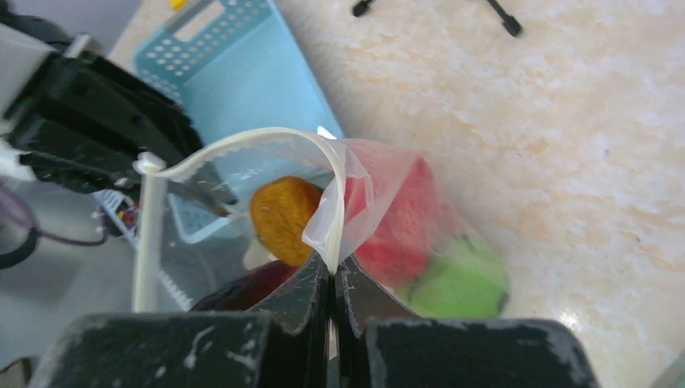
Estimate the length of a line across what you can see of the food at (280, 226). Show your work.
Actual size ≈ 5.7 cm
Opposite edges: (276, 256), (289, 176)
Size in pixels = √((289 − 276)² + (256 − 176)²) = 81 px
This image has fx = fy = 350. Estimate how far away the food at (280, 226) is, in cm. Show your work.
Depth = focal length × actual size ÷ size in pixels = 350 × 5.7 ÷ 81 = 24.6 cm
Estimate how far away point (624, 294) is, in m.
0.300
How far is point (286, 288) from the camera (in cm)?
9.2
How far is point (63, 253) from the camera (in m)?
0.570
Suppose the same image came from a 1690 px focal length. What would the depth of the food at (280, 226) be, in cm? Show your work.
Depth = focal length × actual size ÷ size in pixels = 1690 × 5.7 ÷ 81 = 118.9 cm
